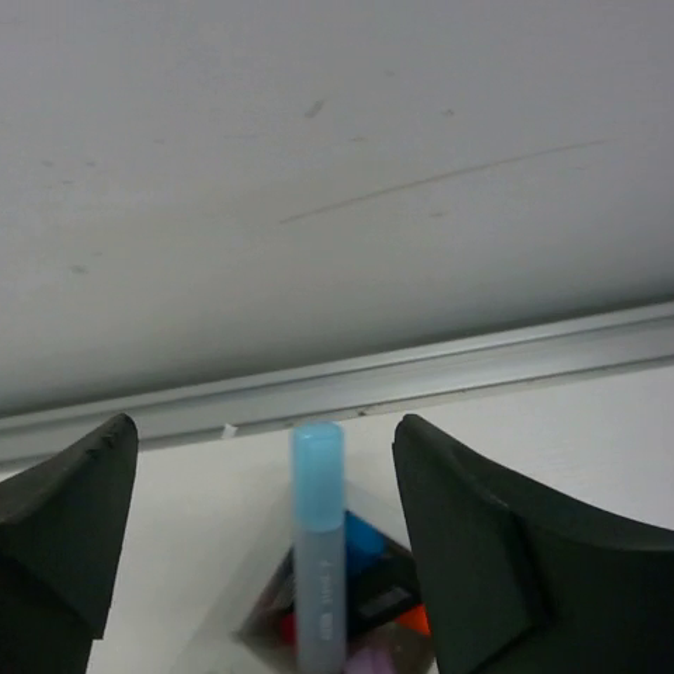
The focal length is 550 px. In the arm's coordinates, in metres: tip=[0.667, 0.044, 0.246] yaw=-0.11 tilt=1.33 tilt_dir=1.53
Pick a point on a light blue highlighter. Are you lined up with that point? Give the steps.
Light blue highlighter: at (316, 445)
Spot straight below the gripper: (327, 502)
Offset right in the picture ≈ -0.001 m
Offset up in the picture ≈ 0.022 m
Picture right, in the arm's axes = (cos(yaw), sin(yaw)) = (cos(-0.11), sin(-0.11)) = (0.994, -0.110)
Picture up, in the arm's axes = (-sin(yaw), cos(yaw)) = (0.110, 0.994)
Move = offset right · picture right + offset up · picture up = -0.001 · (0.994, -0.110) + 0.022 · (0.110, 0.994) = (0.001, 0.022) m
New position = tip + move = (0.667, 0.044) + (0.001, 0.022) = (0.668, 0.066) m
Distance to move = √(0.001² + 0.022²) = 0.022 m
Lined up (within 0.02 m)? 0.022 ≥ 0.02, so no
